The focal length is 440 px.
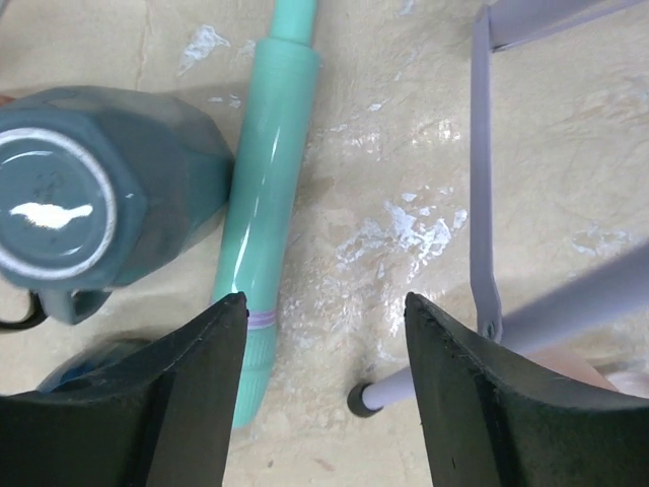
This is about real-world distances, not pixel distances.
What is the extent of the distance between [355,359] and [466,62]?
0.597 ft

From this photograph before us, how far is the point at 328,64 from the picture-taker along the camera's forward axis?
0.762ft

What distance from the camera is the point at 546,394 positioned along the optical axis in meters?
0.069

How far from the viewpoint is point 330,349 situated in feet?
0.888

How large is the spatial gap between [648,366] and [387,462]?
0.593 ft

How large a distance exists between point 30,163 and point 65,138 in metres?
0.014

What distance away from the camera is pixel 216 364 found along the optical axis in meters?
0.108

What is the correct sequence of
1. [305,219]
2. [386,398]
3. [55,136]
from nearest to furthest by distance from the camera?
[55,136], [386,398], [305,219]

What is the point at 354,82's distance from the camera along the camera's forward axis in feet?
0.770

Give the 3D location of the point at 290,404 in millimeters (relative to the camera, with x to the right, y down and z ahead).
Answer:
(-22, 103, 279)

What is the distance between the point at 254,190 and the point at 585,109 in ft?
0.613

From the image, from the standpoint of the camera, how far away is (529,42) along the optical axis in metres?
0.232

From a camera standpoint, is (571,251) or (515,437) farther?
(571,251)

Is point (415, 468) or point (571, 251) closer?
point (571, 251)

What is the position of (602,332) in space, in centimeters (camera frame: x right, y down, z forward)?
(17.6, 5.6, 27.3)

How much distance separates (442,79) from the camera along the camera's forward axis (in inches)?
9.27

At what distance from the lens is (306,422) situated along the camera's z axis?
0.927ft

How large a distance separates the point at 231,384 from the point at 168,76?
17.5 centimetres

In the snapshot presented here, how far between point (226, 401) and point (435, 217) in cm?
17.1

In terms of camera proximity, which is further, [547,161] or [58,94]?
[547,161]

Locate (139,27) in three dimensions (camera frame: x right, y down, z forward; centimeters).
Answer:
(-9.5, -11.0, 22.6)

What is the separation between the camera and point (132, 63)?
0.230 metres

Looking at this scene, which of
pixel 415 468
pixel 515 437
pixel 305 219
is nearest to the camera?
pixel 515 437
